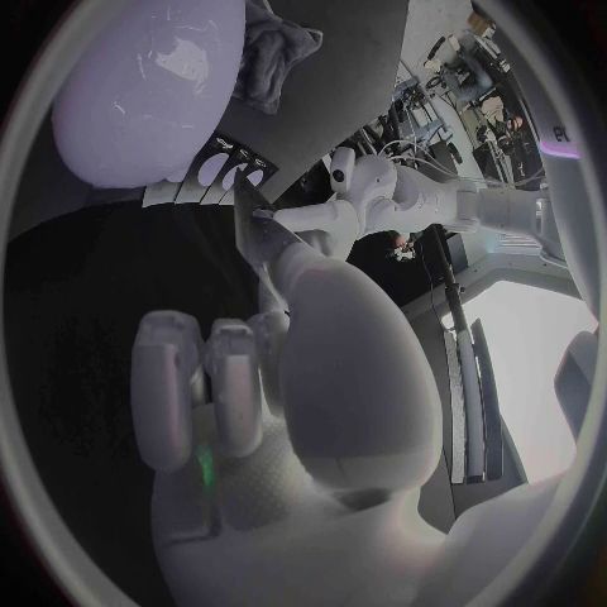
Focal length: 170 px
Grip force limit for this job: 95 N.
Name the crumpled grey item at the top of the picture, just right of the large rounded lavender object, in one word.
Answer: Cloth
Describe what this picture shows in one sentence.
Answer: A fisheye view from a robot's wrist shows its pale hand in the foreground holding a thin flat item, with another white robotic hand or arm behind it, a large pale lavender rounded object and a crumpled grey cloth at the top, and a cluttered room beyond.
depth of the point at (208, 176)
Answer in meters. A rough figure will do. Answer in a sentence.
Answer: The distance between the lens and the point at (208, 176) is 0.31 meters.
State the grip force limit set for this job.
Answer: The grip force limit is 95 N.
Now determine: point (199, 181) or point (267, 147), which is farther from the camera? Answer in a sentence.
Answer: Between point (199, 181) and point (267, 147), the greater distance from the camera belongs to point (267, 147).
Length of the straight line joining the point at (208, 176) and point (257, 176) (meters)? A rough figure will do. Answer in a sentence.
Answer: A straight line from the point at (208, 176) to point (257, 176) would be 0.16 meters long.
